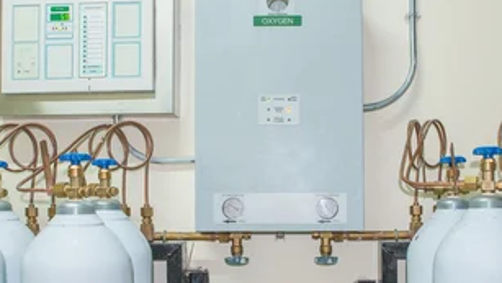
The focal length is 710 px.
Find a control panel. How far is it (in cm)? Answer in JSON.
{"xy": [79, 41], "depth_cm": 158.1}
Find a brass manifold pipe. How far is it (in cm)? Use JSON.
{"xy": [247, 236], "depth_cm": 157.2}
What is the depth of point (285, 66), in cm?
149.9
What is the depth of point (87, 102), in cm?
159.8
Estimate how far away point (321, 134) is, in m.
1.49
